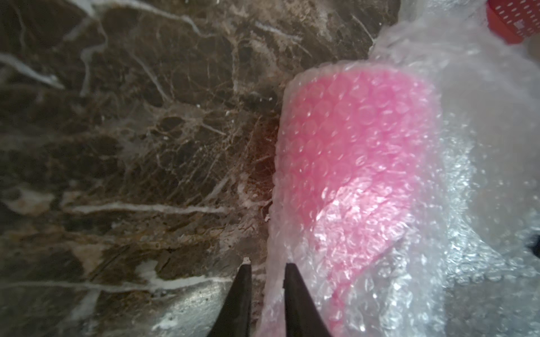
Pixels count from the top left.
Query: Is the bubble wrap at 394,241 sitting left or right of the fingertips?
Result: Right.
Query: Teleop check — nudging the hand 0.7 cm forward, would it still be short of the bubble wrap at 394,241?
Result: Yes.
